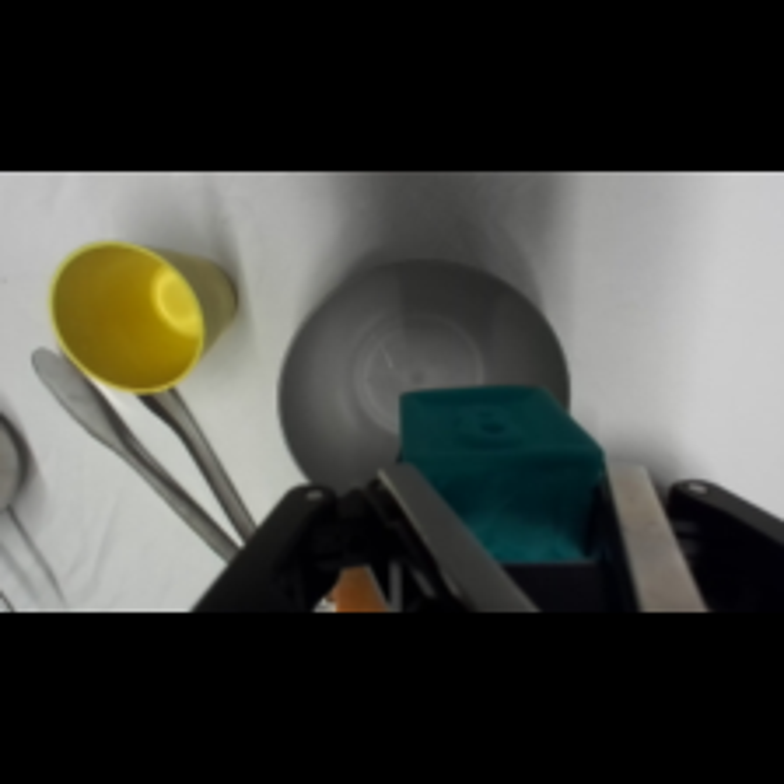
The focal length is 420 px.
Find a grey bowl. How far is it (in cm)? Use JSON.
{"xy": [386, 334], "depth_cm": 29.0}
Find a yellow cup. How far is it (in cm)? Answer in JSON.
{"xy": [134, 320], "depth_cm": 27.1}
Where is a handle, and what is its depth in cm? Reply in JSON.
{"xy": [169, 407], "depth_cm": 30.5}
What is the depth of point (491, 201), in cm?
26.9
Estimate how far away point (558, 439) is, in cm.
11.9
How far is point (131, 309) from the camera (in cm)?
26.9
